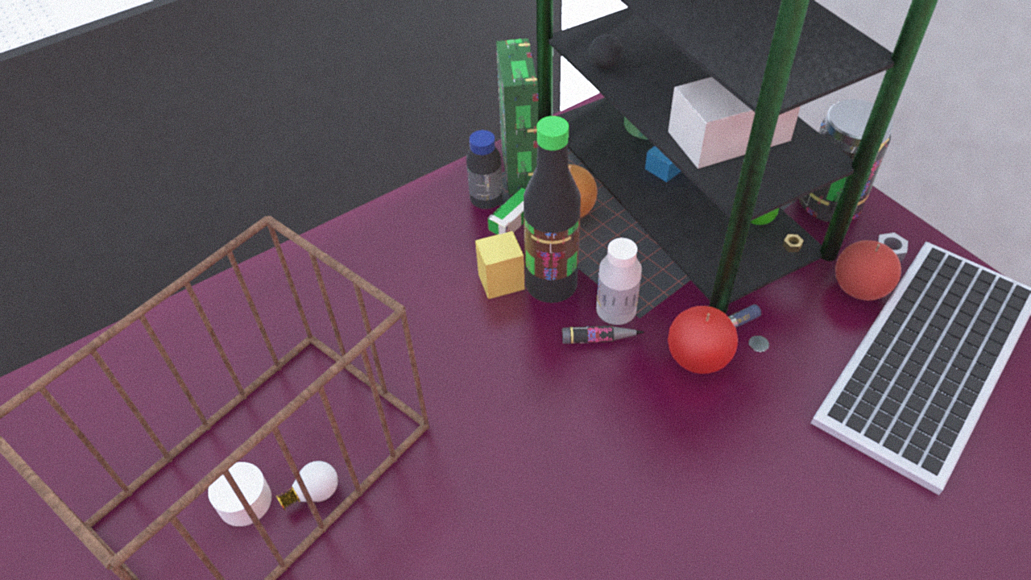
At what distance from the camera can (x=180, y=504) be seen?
59.9 centimetres

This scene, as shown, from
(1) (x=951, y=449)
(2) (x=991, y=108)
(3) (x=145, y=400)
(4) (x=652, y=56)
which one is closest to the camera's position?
(1) (x=951, y=449)

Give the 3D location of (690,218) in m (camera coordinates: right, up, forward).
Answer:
(0.216, 0.088, 1.032)

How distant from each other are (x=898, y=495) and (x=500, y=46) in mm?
649

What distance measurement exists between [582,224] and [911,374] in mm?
405

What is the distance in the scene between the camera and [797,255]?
3.242ft

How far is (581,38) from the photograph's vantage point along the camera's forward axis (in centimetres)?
105.5

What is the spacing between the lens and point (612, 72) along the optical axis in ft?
3.30

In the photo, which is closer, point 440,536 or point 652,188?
point 440,536

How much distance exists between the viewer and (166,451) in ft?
2.72

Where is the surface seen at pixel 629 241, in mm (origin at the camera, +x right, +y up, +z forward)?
(120, 51, 880)

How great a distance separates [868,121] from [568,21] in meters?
2.02

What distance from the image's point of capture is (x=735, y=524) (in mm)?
782

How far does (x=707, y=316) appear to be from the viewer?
84.8 centimetres

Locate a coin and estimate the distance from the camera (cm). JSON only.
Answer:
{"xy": [759, 344], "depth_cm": 91.1}

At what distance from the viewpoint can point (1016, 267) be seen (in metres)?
1.31

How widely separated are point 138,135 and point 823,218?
92.2cm

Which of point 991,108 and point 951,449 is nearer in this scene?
point 951,449
